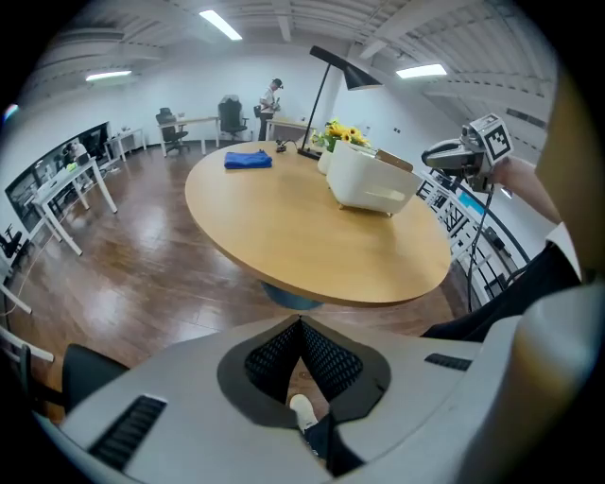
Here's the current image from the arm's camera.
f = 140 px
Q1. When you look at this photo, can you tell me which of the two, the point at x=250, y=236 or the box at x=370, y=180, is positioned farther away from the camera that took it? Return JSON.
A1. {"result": "box at x=370, y=180"}

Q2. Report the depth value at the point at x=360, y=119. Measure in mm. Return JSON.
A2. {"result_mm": 2576}

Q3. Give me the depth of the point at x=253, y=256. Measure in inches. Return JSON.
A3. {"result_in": 7.4}

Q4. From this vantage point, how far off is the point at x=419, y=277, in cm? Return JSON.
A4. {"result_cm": 21.8}

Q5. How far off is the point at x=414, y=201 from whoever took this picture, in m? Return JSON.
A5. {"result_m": 0.513}

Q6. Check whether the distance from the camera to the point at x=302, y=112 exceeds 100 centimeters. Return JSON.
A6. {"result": true}

